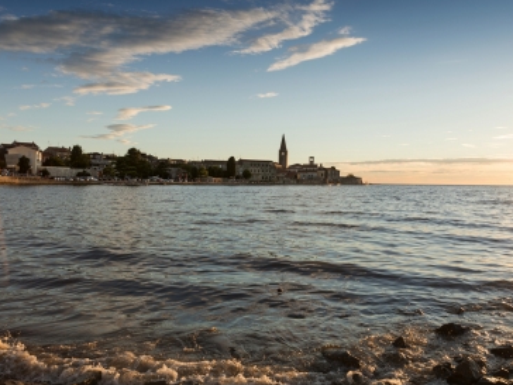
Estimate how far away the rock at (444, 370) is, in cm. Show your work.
Edge pixels: (431, 370), (453, 370)
True size: about 36.3 cm
Size in pixels = 453 - 431 = 22 px
Focal length: about 450 px
Distance = focal length * true size / size in pixels = 450 * 36.3 / 22 = 742.5 cm
